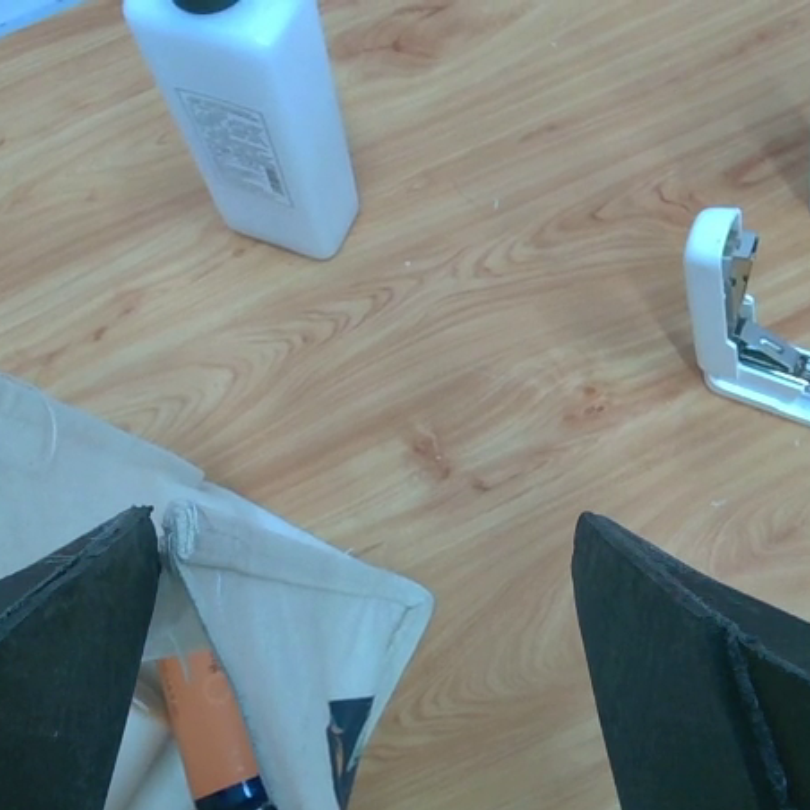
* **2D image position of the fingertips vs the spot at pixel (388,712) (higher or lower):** higher
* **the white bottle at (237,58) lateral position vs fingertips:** 2.1 inches to the left
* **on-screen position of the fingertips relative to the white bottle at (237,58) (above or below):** below
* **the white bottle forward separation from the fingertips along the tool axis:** 9.5 inches
